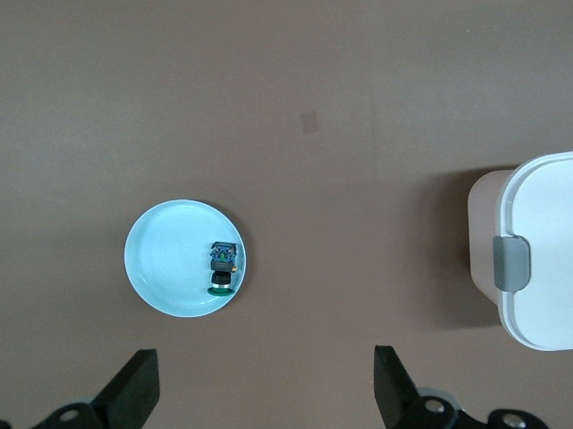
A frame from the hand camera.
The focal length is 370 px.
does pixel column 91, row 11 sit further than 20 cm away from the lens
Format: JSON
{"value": true}
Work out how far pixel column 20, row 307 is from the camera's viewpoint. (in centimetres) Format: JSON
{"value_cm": 58.5}
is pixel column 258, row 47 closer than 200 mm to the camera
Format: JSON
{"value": false}
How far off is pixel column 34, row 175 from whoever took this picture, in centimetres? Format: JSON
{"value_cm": 55.5}
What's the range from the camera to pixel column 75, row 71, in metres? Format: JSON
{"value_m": 0.532}
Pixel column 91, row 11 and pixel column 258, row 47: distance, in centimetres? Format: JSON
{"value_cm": 24.2}
